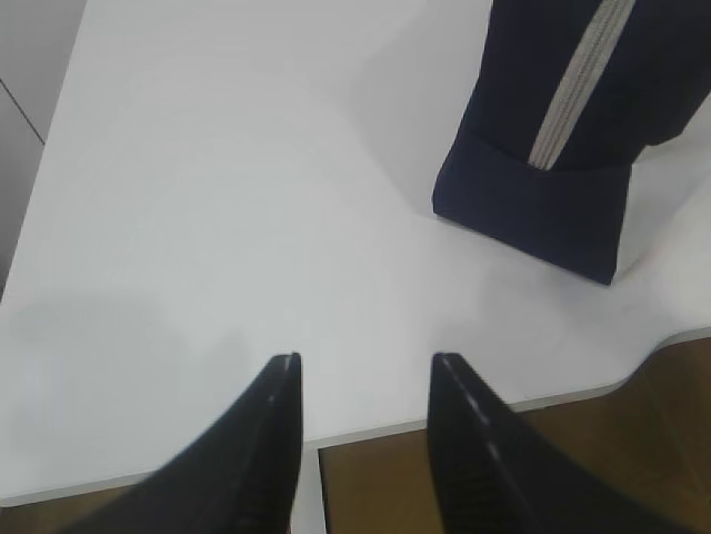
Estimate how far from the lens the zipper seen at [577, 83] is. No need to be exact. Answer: Somewhere near 0.29 meters.
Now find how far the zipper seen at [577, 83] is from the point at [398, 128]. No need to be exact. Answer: Somewhere around 0.22 meters.
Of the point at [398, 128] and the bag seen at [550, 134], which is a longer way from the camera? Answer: The point at [398, 128] is further away.
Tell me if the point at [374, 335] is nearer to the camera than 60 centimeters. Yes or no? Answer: Yes.
